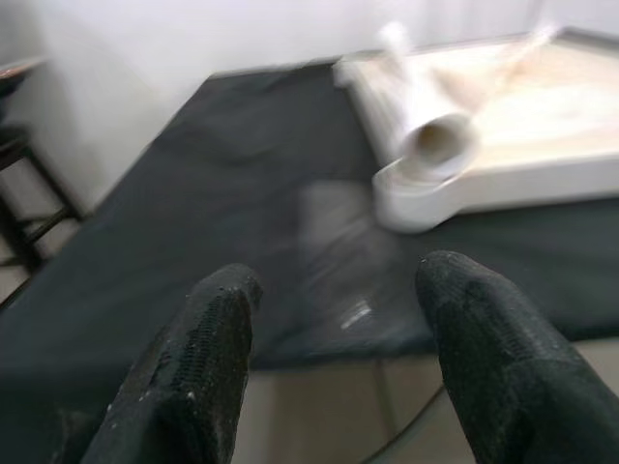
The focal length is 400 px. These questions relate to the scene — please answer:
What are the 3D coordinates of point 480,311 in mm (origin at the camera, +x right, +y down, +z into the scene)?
(30, 15, 71)

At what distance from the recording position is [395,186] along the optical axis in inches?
10.49

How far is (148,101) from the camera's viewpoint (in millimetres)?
904

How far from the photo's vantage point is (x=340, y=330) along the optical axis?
228mm

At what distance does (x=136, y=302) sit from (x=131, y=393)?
0.758ft

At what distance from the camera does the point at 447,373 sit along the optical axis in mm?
81

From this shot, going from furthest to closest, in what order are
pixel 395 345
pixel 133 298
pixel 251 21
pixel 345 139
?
1. pixel 251 21
2. pixel 345 139
3. pixel 133 298
4. pixel 395 345

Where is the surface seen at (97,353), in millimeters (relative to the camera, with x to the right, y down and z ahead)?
(-132, 75, 241)

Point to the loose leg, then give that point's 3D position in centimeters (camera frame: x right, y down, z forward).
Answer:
(439,145), at (8.7, -5.8, 26.5)

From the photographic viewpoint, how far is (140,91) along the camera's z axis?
89.2 cm

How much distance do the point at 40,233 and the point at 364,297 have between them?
0.89m

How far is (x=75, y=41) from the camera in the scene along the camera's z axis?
83.7 cm

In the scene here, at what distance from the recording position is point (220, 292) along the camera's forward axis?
0.08 metres

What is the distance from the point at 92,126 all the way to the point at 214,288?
1012mm

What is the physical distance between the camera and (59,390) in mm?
227

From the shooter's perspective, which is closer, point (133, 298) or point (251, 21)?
point (133, 298)

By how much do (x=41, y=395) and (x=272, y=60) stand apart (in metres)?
0.80

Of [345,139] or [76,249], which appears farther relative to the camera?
[345,139]
